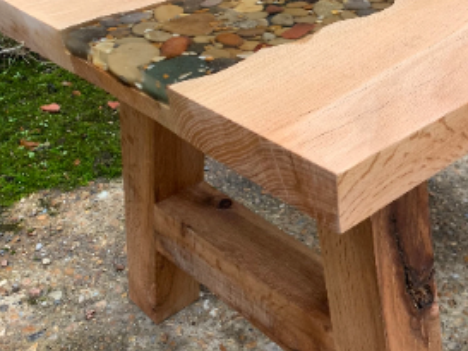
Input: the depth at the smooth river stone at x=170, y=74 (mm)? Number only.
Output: 1064
